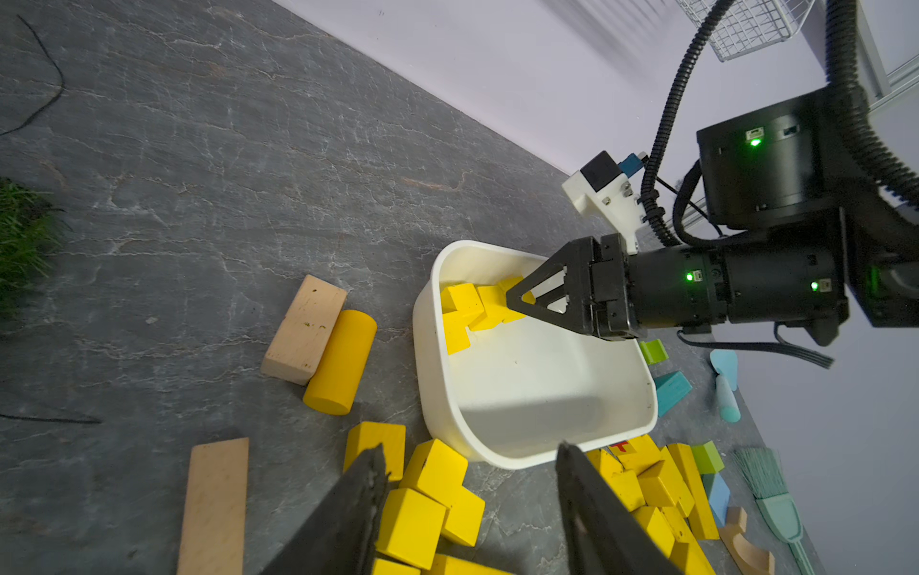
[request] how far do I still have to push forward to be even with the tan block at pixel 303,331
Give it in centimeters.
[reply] 10.6 centimeters
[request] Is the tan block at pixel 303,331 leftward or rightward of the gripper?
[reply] left
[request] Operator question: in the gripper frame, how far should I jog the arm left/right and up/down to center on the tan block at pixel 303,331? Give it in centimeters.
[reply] left by 10.1 centimeters, down by 2.9 centimeters
